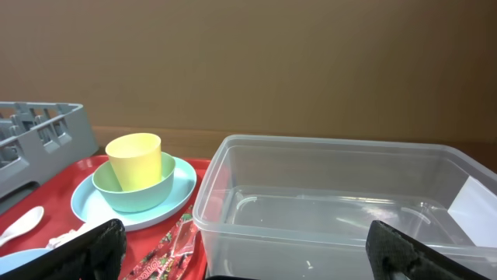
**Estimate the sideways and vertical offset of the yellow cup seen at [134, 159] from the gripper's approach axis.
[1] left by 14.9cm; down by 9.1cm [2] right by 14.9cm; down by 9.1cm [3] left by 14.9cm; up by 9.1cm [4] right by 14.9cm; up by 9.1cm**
1

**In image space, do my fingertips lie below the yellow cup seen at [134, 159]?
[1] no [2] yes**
2

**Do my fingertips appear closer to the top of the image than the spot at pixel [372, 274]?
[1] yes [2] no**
1

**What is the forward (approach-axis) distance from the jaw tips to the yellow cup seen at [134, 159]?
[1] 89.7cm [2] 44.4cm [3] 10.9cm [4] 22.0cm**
4

